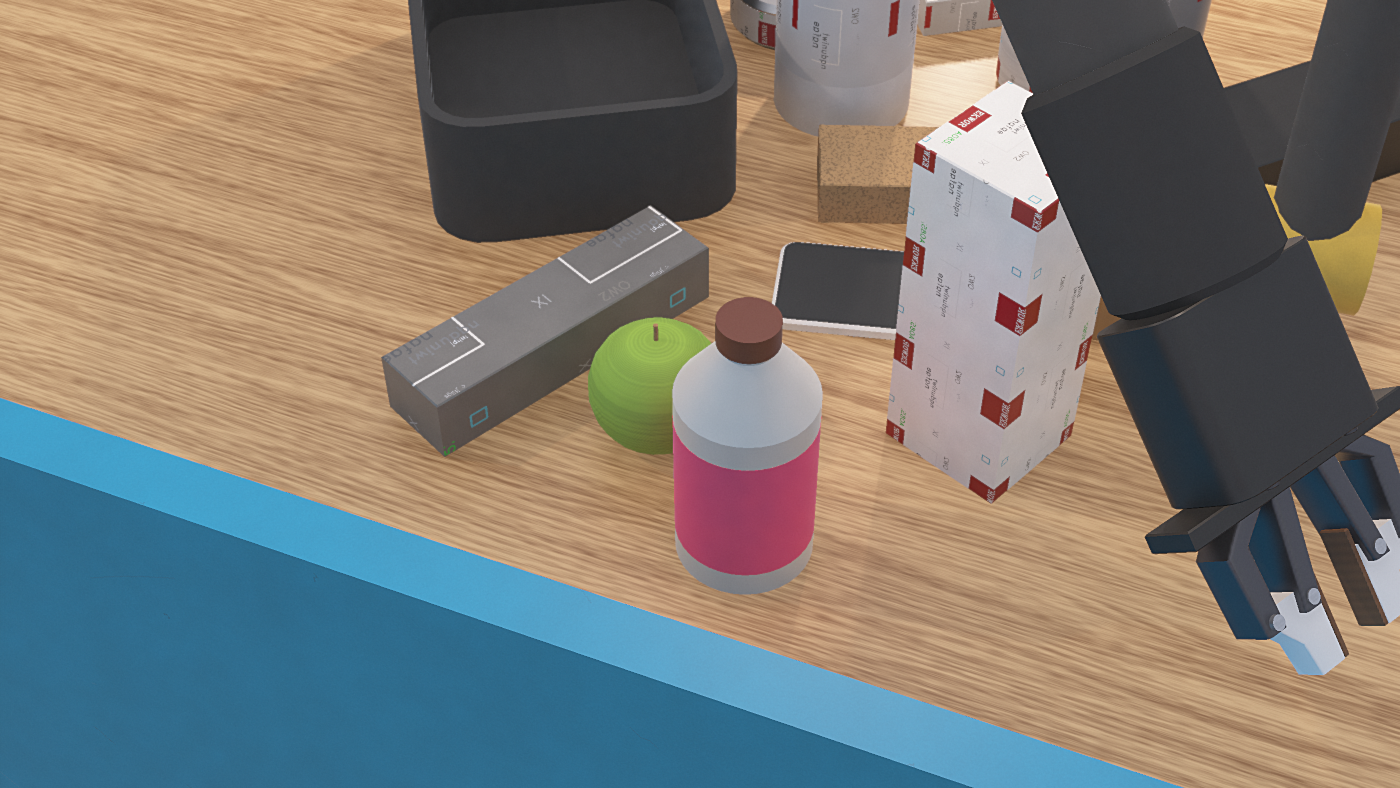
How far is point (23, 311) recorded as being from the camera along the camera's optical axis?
102.5 cm

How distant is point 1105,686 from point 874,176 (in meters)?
0.356

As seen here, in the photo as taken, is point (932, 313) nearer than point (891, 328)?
Yes

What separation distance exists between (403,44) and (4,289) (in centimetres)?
31.8

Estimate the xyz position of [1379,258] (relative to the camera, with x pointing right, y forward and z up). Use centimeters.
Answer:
(39.9, 105.4, 7.9)

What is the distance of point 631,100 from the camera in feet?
3.805

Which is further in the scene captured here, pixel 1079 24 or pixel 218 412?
pixel 218 412

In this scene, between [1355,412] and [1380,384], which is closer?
[1355,412]

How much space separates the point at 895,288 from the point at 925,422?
12.5 centimetres

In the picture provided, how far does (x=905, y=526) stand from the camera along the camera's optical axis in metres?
0.910

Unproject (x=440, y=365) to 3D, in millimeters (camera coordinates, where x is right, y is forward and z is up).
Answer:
(-135, 937, 15)

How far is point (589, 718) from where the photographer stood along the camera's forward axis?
1.643ft

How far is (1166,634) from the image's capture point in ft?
2.828

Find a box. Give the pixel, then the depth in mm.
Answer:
(988, 303), 839 mm

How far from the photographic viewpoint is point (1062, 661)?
33.51 inches

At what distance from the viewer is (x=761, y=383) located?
0.801 meters

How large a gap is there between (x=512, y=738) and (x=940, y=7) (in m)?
0.794

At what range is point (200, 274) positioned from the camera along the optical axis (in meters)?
1.047
